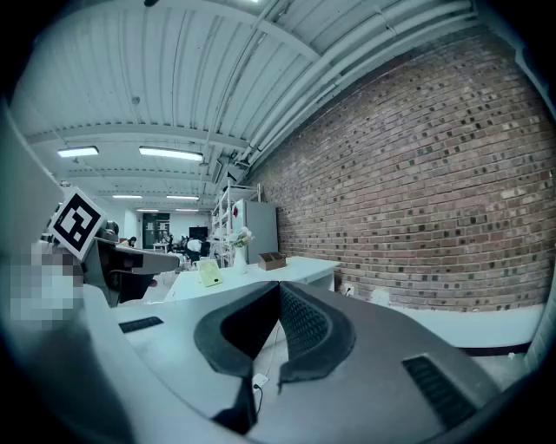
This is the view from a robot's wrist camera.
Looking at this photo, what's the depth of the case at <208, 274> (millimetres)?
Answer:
719 millimetres
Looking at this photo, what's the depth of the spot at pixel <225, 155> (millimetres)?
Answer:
2881 millimetres
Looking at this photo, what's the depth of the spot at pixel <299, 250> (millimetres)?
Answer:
1696 millimetres
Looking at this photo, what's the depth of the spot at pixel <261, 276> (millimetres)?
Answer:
869 millimetres
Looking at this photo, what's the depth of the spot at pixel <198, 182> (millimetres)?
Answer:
3952 millimetres
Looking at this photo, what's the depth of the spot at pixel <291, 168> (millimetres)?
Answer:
1839 millimetres
